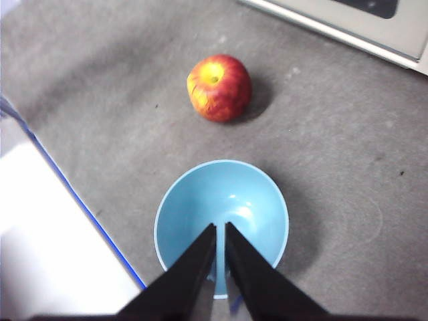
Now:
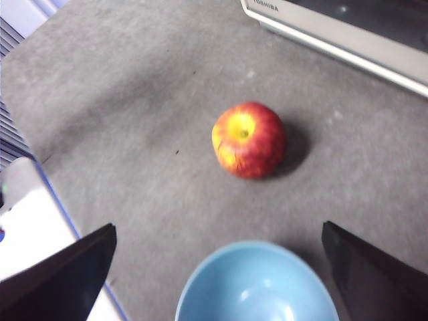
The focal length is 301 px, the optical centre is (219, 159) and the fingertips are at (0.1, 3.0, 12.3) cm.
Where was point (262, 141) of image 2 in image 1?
[229, 83]
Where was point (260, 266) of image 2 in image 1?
[229, 179]
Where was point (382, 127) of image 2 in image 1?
[332, 78]
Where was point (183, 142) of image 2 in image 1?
[162, 97]
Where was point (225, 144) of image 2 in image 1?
[198, 87]
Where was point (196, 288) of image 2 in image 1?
[174, 198]
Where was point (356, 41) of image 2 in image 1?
[314, 7]
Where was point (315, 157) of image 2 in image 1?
[277, 104]
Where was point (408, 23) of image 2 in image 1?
out of view
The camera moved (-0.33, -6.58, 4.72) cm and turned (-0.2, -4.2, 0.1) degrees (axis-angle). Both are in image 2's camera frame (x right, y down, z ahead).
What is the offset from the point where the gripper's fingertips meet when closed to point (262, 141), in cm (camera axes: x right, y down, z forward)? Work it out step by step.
In image 1: (229, 83)
Lens distortion: small
Without the rotation = (229, 83) rotated by (0.2, 4.2, -0.1) degrees = (251, 81)
Disparity in y = 81 - 141 = -60 px
Pixels from centre = 81 - 159 = -78 px
Depth = (focal length × move down - pixels from centre × move ahead) / disparity = (301 × (-6.58) - (-78) × 4.72) / (-60) = (-1980.58 - (-368.16)) / (-60) = -1612.42 / (-60) = 26.9 cm
Right of the camera = (x - centre x) × depth / focal length = (262 - 219) × 26.9 / 301 = 3.8 cm
Down from the camera = (y - centre y) × depth / focal length = (141 - 159) × 26.9 / 301 = -1.6 cm
From the fingertips = (right, down, depth) - fingertips = (3.8, -1.6, 26.9) - (0.1, 3.0, 12.3) = (3.7, -4.6, 14.6) cm
Between the fingers? no
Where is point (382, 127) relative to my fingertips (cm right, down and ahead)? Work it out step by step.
In image 1: (332, 78)
Lens distortion: small
Without the rotation = (332, 78) rotated by (0.2, 4.2, -0.1) degrees = (358, 74)
Disparity in y = 74 - 127 = -53 px
Pixels from centre = 74 - 159 = -85 px
Depth = (focal length × move down - pixels from centre × move ahead) / disparity = (301 × (-6.58) - (-85) × 4.72) / (-53) = (-1980.58 - (-401.2)) / (-53) = -1579.38 / (-53) = 29.8 cm
Right of the camera = (x - centre x) × depth / focal length = (382 - 219) × 29.8 / 301 = 16.1 cm
Down from the camera = (y - centre y) × depth / focal length = (127 - 159) × 29.8 / 301 = -3.2 cm
From the fingertips = (right, down, depth) - fingertips = (16.1, -3.2, 29.8) - (0.1, 3.0, 12.3) = (16.0, -6.2, 17.5) cm
Between the fingers? no
